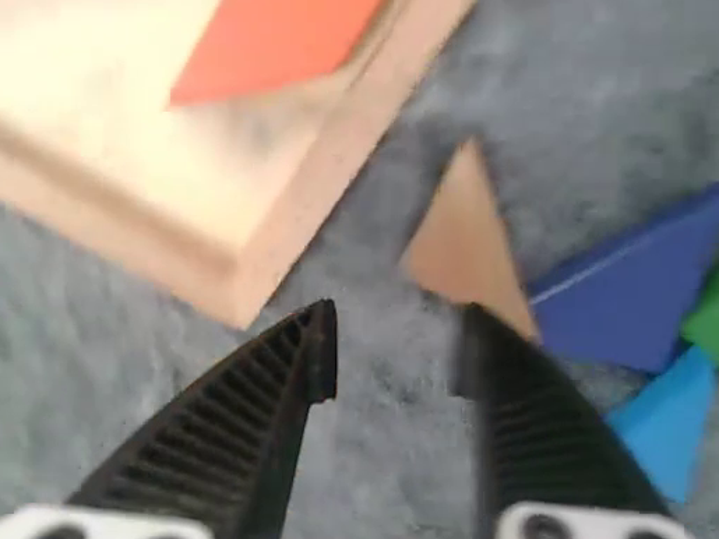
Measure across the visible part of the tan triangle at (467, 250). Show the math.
Physical span: about 2.4 cm
Opposite edges: (405, 269), (507, 238)
Span in the image = sqrt((507 - 405)^2 + (269 - 238)^2) = 107 px
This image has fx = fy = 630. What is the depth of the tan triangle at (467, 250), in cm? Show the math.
Distance = focal length * physical span / span in the image = 630 * 2.4 / 107 = 14.1 cm
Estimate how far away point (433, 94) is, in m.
0.138
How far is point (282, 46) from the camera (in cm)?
12.3
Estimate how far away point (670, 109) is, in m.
0.141
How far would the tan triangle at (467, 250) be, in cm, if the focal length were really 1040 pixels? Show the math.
Distance = focal length * physical span / span in the image = 1040 * 2.4 / 107 = 23.3 cm
